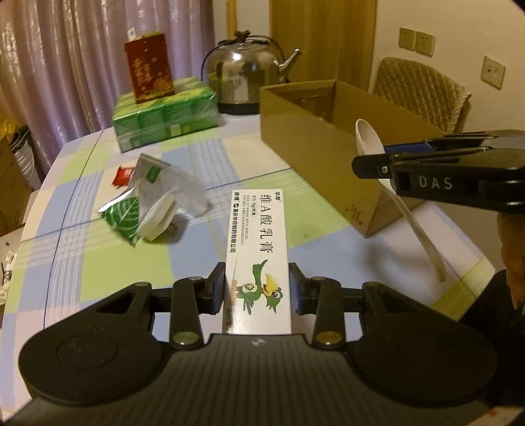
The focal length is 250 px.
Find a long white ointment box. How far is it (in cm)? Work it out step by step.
Pixel: (258, 249)
Endpoints: (225, 261), (288, 261)
Size in pixels = 288 - 225 = 63 px
Actual size: about 3.7 cm
Depth = focal length * actual size / size in pixels = 250 * 3.7 / 63 = 14.7 cm
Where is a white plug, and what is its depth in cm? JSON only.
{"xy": [156, 218], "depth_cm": 30.2}
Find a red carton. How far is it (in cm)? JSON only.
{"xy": [149, 70], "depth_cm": 48.3}
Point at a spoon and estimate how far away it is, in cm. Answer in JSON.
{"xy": [369, 139], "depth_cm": 19.5}
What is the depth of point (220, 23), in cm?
101.8
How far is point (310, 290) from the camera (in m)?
0.104
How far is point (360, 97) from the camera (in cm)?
47.5
